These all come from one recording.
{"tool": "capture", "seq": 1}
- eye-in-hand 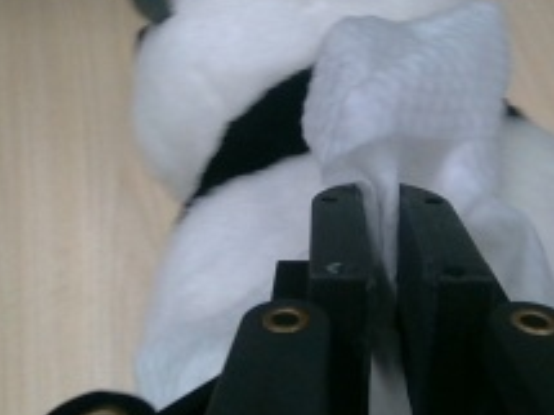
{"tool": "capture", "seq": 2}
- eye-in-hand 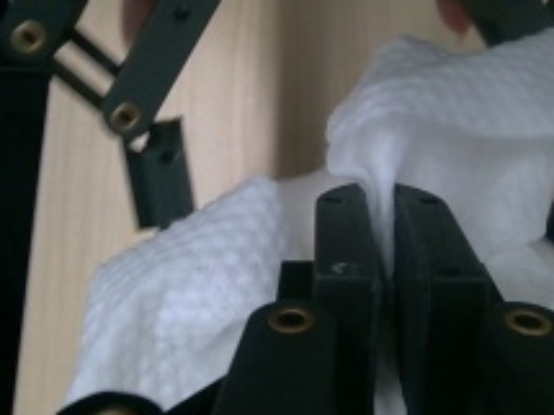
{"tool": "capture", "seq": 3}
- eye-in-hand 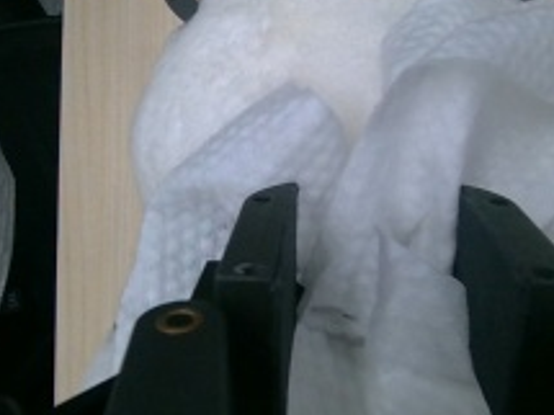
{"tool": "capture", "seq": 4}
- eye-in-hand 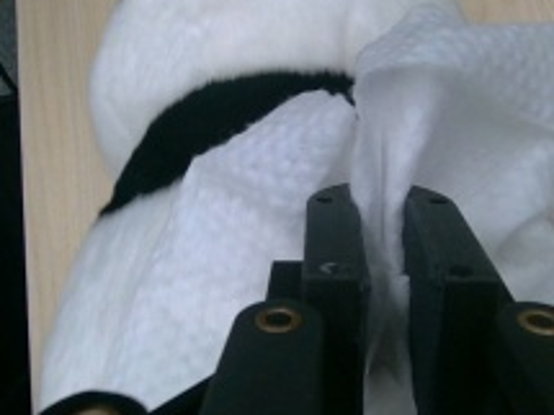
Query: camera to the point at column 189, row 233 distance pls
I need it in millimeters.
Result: 114 mm.
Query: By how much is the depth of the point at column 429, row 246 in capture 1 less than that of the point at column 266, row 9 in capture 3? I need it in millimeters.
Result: 62 mm.
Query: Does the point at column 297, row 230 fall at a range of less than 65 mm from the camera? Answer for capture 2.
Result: No.
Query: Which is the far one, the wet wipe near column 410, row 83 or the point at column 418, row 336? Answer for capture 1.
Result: The wet wipe near column 410, row 83.
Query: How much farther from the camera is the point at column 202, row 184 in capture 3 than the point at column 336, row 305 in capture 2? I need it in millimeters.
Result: 38 mm.
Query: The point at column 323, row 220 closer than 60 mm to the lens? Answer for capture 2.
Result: No.
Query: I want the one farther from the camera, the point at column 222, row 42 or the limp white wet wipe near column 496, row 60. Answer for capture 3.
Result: The point at column 222, row 42.
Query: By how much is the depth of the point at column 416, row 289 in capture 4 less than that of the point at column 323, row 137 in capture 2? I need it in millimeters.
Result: 140 mm.
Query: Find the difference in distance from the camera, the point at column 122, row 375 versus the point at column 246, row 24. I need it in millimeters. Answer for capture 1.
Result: 59 mm.
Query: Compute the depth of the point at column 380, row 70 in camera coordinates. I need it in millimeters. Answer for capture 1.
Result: 118 mm.
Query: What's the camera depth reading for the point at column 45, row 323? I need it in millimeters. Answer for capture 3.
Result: 355 mm.
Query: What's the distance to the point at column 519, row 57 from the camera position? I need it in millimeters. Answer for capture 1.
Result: 290 mm.
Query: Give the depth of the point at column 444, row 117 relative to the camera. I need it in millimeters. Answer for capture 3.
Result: 100 mm.
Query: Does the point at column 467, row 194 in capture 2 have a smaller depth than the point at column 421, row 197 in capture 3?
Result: No.
